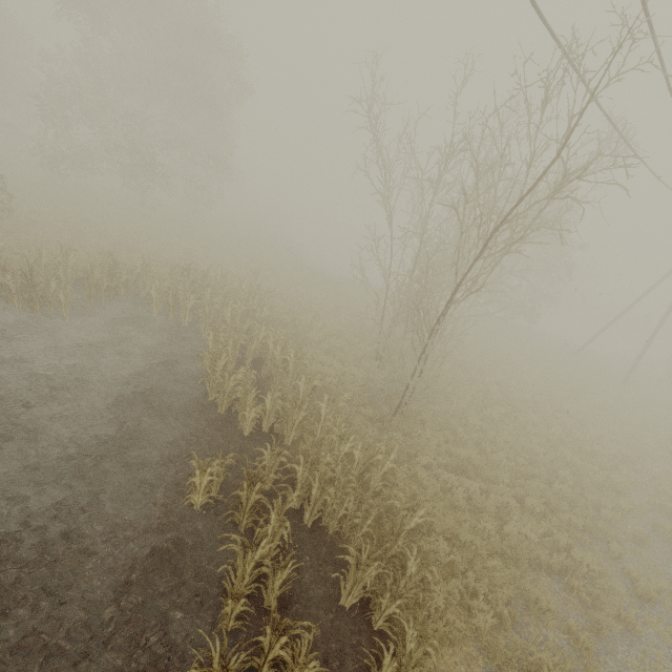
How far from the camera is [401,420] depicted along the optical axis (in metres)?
12.6

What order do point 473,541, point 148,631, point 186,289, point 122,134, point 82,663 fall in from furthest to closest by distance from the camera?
1. point 122,134
2. point 186,289
3. point 473,541
4. point 148,631
5. point 82,663

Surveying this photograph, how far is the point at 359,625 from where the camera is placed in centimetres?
630

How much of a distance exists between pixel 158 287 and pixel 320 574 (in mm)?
12566

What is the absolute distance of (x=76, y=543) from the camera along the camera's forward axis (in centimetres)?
620

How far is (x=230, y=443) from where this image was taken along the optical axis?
9.30 m

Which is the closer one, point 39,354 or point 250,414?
point 250,414

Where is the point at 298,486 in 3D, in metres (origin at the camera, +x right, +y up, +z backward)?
(-0.86, -3.48, -7.75)

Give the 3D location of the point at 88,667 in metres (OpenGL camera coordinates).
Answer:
(-3.59, -4.81, -4.88)

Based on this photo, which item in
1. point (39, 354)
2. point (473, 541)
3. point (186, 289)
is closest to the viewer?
point (473, 541)

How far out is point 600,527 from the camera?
9.71 meters

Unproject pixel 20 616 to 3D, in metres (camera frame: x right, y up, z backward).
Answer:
(-4.83, -4.30, -5.15)

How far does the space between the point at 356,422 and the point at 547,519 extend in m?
6.12

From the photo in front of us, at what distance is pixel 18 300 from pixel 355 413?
41.0 feet

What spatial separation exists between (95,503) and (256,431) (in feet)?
13.4

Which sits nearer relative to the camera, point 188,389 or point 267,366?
point 188,389

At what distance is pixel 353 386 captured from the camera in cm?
1315

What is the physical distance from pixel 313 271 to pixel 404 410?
19.0m

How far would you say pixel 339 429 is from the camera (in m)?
8.64

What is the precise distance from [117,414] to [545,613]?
37.3 ft

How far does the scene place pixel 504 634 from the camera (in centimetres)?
670

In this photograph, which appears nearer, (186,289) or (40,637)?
(40,637)
